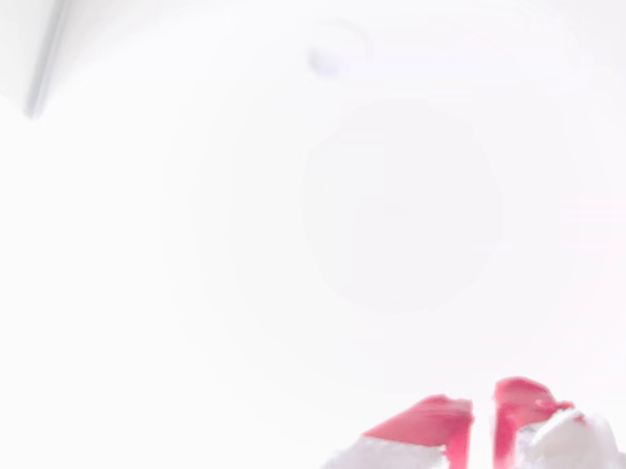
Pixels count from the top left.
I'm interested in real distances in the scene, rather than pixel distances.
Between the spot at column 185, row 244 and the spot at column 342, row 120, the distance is 5 centimeters.
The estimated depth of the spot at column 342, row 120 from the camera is 22 centimeters.
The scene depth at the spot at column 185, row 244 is 23 centimeters.
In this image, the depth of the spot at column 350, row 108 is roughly 22 centimeters.
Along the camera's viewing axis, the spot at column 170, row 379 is 23 centimeters out.
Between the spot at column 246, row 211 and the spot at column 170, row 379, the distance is 5 centimeters.
